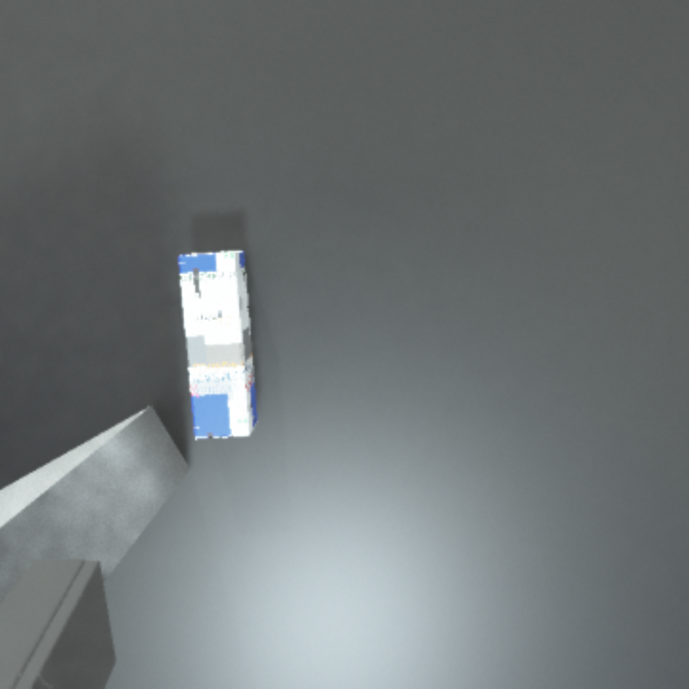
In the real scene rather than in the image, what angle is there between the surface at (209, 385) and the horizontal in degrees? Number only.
0
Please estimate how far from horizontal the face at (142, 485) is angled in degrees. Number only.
90
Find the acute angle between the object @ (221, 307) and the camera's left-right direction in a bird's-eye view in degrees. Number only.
86
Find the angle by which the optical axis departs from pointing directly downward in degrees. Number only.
8
